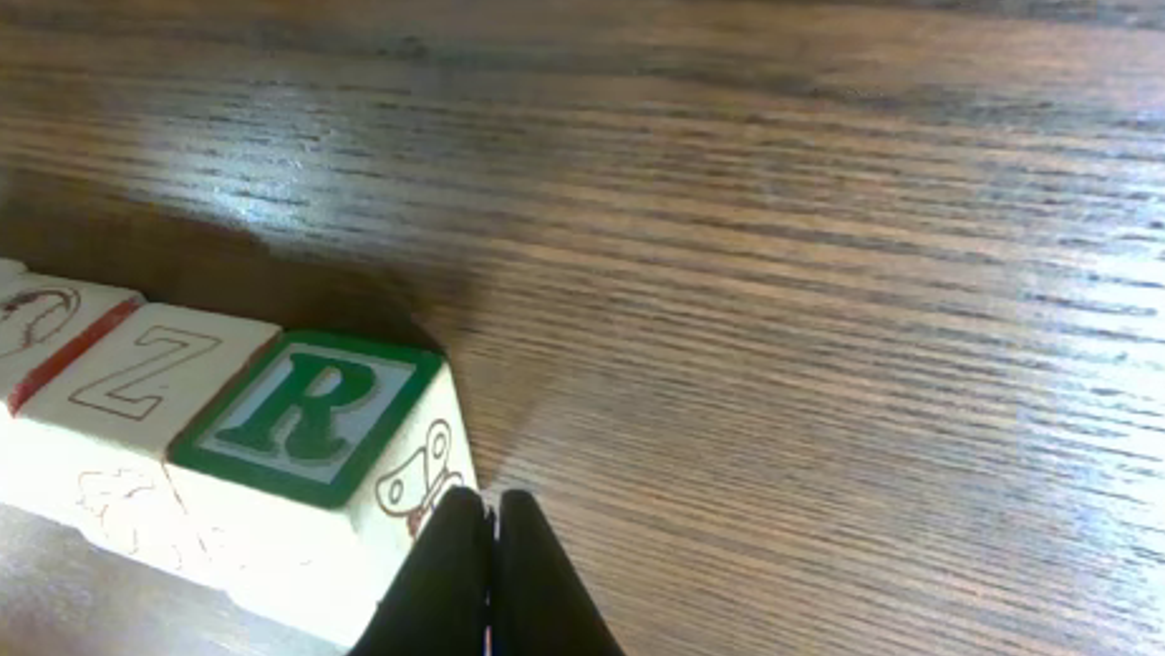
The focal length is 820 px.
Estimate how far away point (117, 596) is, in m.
0.234
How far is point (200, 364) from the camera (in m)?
0.124
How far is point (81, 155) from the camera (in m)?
0.131
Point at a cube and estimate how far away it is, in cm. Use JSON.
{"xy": [107, 417], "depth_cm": 11.8}
